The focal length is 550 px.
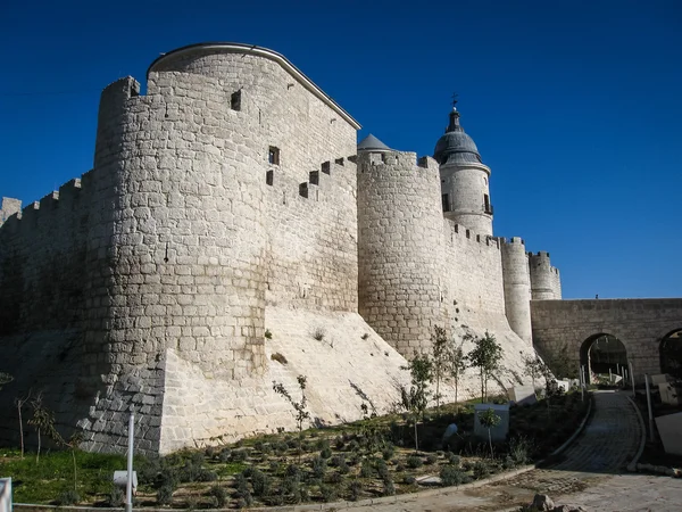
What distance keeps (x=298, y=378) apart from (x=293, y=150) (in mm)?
11273

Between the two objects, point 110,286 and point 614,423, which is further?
point 614,423

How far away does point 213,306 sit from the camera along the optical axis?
35.1 feet

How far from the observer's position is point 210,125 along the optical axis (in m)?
11.5

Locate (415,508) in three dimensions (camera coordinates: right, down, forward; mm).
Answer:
(951, 3215, 7062)

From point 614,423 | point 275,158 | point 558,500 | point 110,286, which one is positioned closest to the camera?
point 558,500

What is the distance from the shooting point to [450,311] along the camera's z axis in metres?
24.9

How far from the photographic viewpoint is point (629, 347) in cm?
3225

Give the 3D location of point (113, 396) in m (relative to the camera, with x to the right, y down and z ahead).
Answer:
(-4.13, 2.54, 10.02)

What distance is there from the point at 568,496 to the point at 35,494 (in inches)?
284

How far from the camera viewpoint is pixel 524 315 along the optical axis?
3228 centimetres

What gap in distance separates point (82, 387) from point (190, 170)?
4.70m

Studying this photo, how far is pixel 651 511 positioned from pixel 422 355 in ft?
40.7

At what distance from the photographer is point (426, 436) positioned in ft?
38.9

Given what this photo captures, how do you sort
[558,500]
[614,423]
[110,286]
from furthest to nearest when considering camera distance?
[614,423] > [110,286] > [558,500]

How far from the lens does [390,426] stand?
12.9m

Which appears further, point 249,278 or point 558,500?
point 249,278

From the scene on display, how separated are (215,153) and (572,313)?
1124 inches

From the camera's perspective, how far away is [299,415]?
11242 millimetres

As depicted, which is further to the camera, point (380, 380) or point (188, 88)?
point (380, 380)

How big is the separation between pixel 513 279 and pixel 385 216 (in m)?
15.0

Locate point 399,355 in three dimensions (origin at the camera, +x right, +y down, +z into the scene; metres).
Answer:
(1.99, 3.37, 18.77)

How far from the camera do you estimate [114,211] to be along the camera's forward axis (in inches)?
432
